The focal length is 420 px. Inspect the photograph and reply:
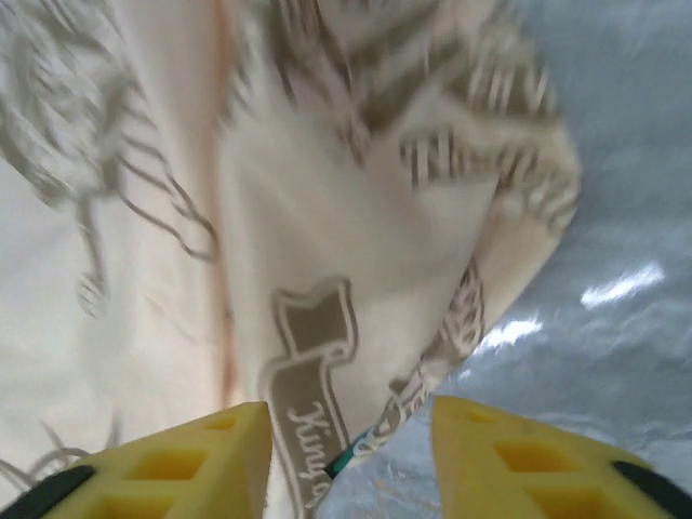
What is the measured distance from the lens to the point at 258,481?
0.269 feet

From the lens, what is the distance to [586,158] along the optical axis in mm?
113

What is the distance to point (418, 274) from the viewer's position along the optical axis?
114 millimetres

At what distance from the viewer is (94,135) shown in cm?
15.4

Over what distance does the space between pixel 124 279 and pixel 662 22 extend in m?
0.190

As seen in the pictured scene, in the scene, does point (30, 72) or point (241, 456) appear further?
point (30, 72)

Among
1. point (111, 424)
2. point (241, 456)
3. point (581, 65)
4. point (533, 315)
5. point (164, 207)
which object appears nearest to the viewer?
point (241, 456)

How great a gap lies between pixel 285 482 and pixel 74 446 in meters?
0.111

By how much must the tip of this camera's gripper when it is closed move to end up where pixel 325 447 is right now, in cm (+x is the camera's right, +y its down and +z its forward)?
(-0.7, 1.8, 2.7)

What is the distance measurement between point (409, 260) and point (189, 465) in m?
0.070

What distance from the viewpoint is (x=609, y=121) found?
0.109m

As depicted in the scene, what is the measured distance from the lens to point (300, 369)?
113mm

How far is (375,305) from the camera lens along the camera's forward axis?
0.115m

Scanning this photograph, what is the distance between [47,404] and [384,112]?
0.193 meters

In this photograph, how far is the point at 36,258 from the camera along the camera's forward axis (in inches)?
7.08

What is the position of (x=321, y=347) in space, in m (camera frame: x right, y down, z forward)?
(-0.007, 0.024, 0.114)

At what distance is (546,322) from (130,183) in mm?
152

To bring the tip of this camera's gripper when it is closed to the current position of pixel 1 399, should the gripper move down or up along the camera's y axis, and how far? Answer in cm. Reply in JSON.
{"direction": "down", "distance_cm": 2.7}

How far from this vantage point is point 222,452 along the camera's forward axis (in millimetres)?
69

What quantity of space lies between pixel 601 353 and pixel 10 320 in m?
0.232

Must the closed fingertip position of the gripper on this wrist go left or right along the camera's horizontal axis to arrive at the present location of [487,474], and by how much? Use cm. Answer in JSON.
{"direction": "right", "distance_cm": 1.9}

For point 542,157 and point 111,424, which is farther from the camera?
point 111,424

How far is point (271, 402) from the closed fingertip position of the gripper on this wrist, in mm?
28

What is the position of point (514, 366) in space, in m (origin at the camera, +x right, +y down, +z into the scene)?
(0.054, 0.034, 0.135)

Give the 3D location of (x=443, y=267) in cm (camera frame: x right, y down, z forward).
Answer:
(2.6, 0.2, 11.5)

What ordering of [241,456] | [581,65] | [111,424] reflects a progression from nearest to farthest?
[241,456] → [581,65] → [111,424]

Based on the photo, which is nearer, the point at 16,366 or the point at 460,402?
the point at 460,402
